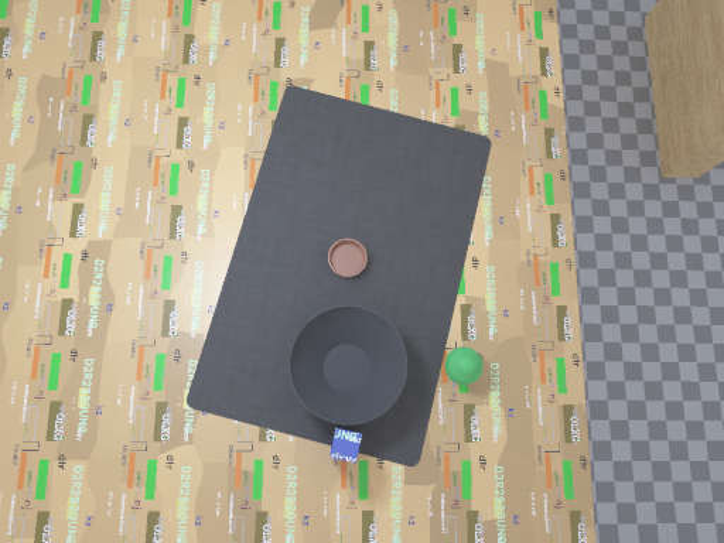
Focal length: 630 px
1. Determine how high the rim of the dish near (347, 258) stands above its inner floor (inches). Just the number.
0.6
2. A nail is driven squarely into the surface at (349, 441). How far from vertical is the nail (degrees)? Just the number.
0
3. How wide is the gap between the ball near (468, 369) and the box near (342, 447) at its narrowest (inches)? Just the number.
6.5
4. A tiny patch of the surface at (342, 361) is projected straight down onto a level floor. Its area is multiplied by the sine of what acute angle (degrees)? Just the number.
90
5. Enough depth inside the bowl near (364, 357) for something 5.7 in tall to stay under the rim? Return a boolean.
False
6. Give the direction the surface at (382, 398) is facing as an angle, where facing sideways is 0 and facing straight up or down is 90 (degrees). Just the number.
33
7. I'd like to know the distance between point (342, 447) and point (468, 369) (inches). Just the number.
9.0
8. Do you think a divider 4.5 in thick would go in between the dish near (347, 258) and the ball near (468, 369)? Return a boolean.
True
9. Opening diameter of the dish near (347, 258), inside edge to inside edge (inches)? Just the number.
2.4
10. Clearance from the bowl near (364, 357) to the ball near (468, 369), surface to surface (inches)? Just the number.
2.9
